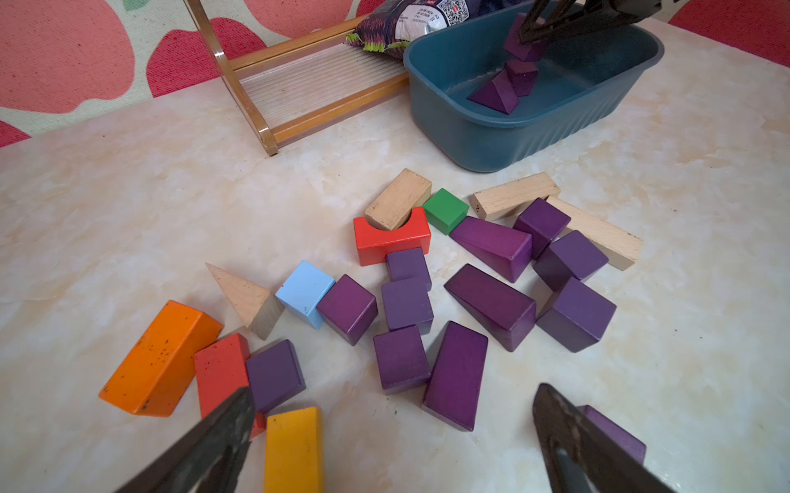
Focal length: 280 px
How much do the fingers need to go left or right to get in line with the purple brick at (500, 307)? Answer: 3.0 inches right
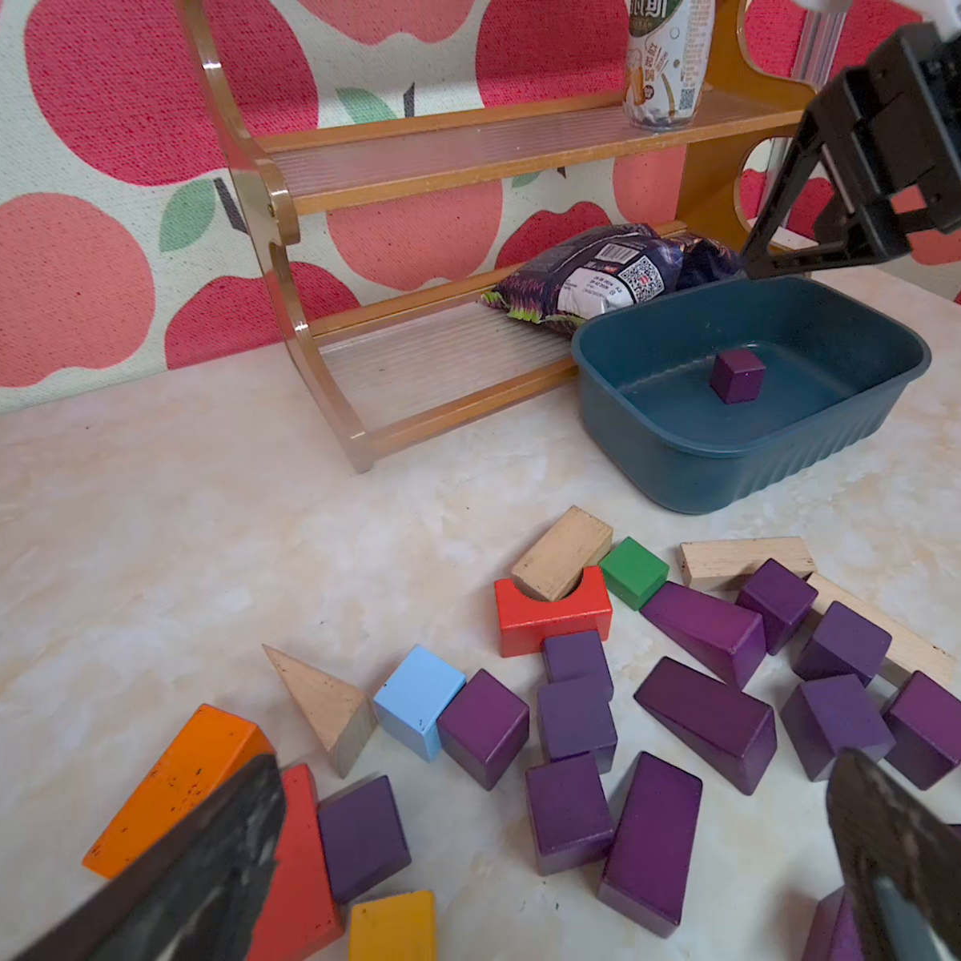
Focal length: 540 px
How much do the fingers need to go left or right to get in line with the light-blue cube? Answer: 2.1 inches left
